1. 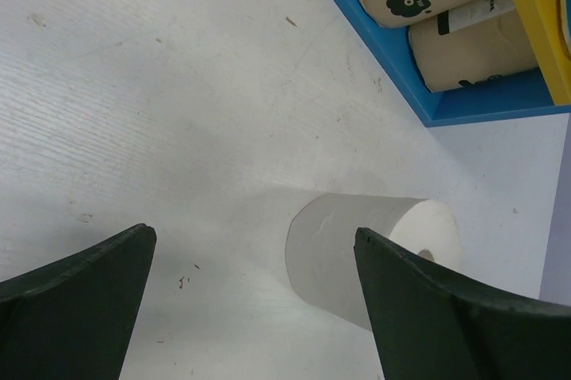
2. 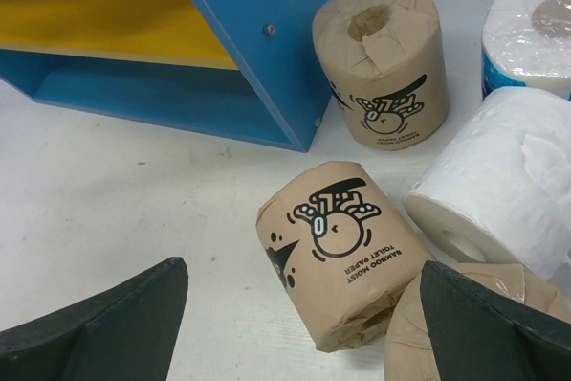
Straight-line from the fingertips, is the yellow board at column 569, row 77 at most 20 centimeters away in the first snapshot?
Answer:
no
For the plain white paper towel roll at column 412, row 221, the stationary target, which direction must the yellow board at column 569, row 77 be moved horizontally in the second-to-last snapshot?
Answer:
left
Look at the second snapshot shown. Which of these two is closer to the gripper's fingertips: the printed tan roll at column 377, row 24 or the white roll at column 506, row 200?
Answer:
the white roll
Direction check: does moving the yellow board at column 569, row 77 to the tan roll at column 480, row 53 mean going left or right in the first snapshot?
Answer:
left
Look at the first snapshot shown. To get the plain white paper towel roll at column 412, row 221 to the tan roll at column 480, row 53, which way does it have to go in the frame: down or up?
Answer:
up
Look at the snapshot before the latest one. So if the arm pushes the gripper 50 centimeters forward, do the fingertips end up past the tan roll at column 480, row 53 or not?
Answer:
yes
